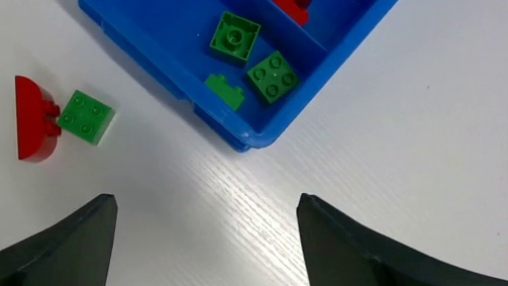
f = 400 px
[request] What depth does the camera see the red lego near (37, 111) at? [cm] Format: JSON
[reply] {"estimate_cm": 29.1}
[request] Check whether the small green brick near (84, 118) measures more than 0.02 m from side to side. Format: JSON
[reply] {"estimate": true}
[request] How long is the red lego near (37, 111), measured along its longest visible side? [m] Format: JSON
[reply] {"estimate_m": 0.057}
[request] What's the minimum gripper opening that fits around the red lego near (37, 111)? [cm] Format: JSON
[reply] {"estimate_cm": 2.9}
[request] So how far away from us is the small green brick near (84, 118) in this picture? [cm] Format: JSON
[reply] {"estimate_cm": 30.4}
